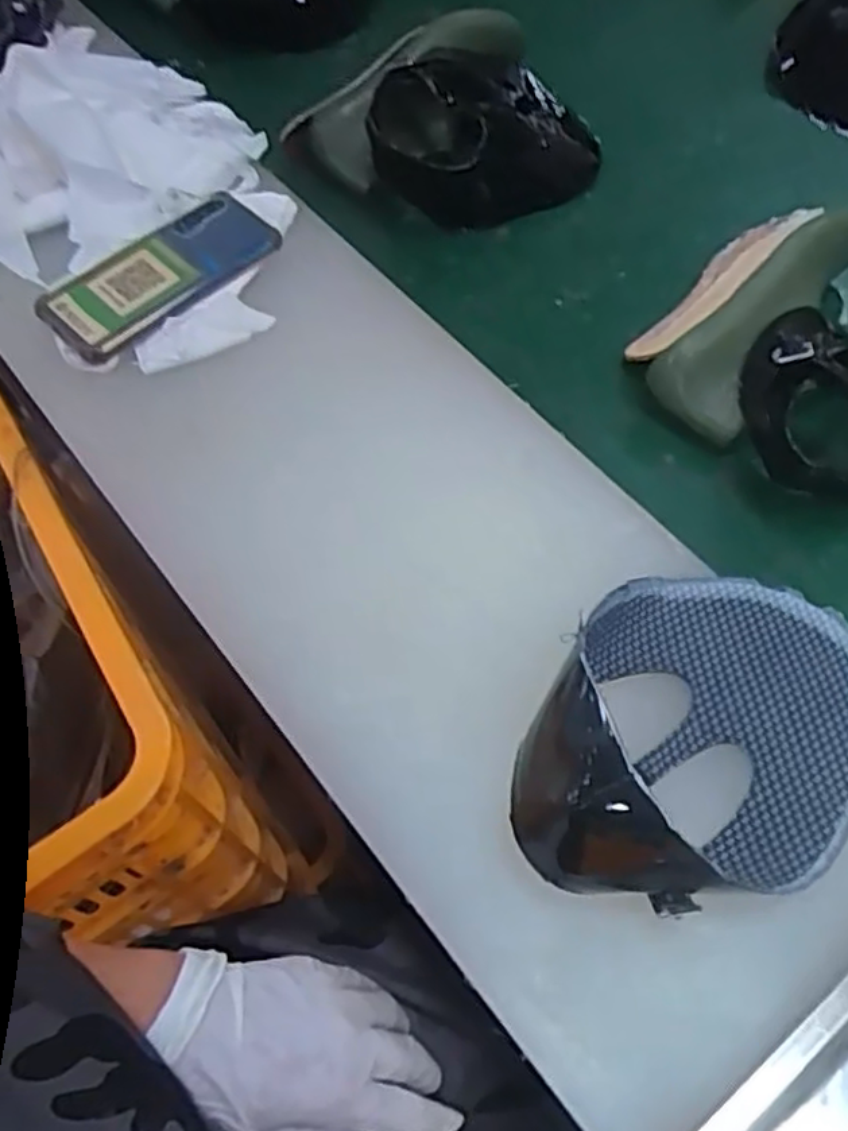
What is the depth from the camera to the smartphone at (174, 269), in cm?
60.8
